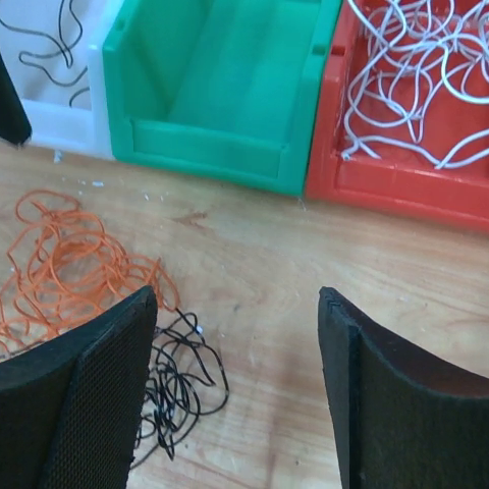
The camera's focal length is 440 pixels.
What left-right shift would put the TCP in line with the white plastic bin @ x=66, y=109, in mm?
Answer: Should be 111 mm to the left.
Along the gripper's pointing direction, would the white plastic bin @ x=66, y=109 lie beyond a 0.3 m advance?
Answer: no
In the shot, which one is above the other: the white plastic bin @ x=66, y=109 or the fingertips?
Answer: The white plastic bin @ x=66, y=109 appears above the fingertips in the shot.
